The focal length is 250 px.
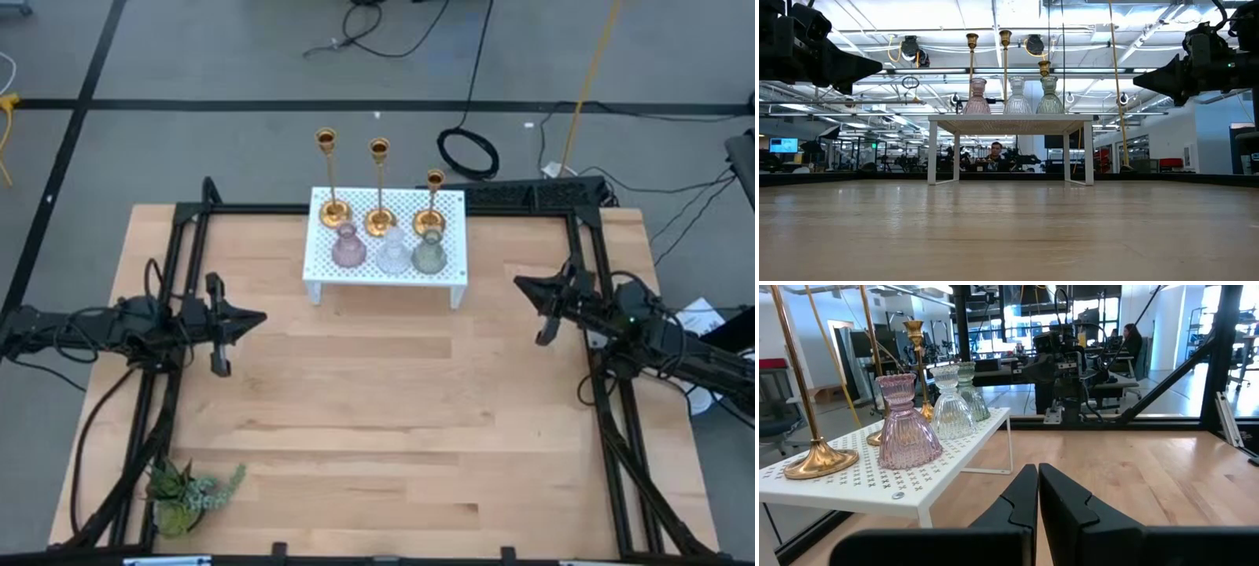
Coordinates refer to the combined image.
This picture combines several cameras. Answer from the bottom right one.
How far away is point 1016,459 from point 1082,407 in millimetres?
356

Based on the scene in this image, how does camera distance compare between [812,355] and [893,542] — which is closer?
[893,542]

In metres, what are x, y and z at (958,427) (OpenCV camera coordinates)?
(-0.072, 0.000, 0.346)

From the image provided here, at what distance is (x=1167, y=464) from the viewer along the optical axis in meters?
0.513

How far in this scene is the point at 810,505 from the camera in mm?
219

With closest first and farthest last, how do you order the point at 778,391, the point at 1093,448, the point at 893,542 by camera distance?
the point at 893,542
the point at 1093,448
the point at 778,391

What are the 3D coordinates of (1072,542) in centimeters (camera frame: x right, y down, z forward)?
(1.5, 2.9, 6.3)

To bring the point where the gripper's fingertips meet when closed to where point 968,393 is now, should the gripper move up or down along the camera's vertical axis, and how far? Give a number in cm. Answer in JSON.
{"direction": "up", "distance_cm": 7.2}

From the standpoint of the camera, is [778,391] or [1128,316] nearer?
[778,391]

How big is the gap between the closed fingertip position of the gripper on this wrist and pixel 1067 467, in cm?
43.9

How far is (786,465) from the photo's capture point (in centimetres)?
27.8

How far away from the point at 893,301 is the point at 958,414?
5089 mm

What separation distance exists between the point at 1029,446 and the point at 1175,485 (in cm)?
32.8

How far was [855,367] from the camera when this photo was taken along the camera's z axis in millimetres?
4728

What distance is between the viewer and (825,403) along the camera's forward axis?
5049 millimetres

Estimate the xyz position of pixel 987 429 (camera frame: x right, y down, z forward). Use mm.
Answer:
(-32, 3, 360)

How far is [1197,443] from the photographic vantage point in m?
0.605

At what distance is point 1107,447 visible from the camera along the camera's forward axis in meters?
0.614

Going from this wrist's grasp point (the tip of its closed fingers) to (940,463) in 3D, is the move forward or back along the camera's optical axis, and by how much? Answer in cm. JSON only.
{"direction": "forward", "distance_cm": 15.3}

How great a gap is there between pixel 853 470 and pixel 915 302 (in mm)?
5140

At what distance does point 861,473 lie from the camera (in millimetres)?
252

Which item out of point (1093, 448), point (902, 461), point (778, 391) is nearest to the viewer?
point (902, 461)

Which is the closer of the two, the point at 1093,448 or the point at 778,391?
the point at 1093,448

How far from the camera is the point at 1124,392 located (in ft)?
3.970

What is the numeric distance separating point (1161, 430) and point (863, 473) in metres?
0.725

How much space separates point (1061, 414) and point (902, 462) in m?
0.642

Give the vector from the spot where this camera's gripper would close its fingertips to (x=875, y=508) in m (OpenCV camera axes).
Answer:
(-0.120, 0.046, 0.092)
